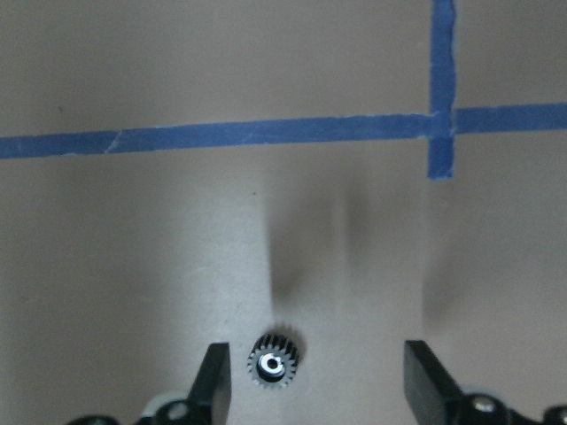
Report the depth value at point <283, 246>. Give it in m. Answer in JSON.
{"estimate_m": 0.181}

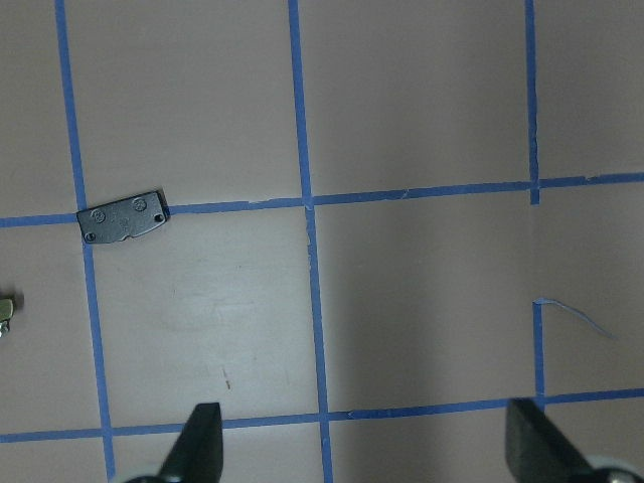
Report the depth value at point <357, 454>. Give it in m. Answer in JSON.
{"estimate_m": 0.524}

